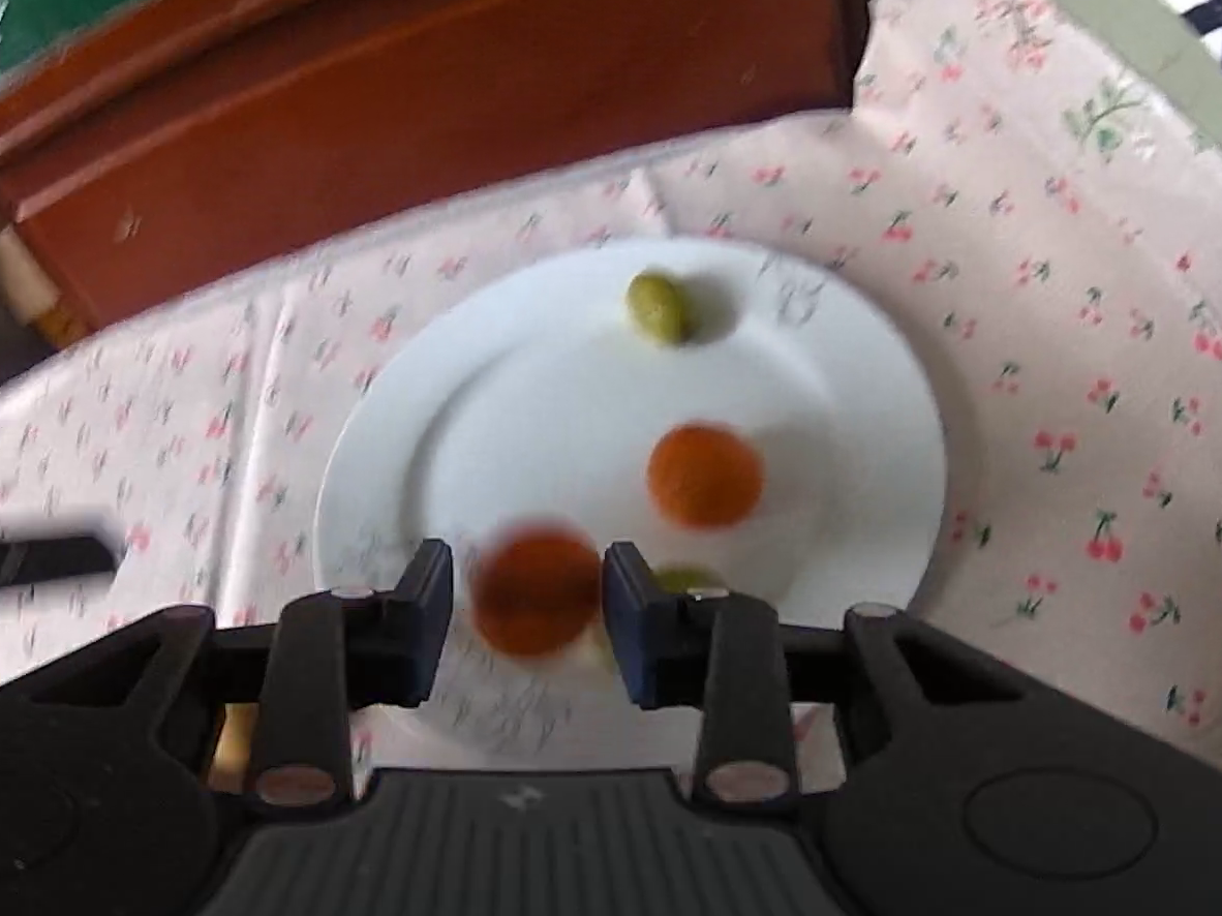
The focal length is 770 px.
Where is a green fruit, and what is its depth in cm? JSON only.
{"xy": [659, 305], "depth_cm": 26.6}
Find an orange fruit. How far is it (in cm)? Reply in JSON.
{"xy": [703, 476], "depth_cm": 20.7}
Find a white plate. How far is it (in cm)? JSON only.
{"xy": [860, 406], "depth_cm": 22.6}
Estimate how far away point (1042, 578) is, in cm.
17.6
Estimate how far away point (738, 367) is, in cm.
25.9
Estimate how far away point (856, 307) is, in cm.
24.7
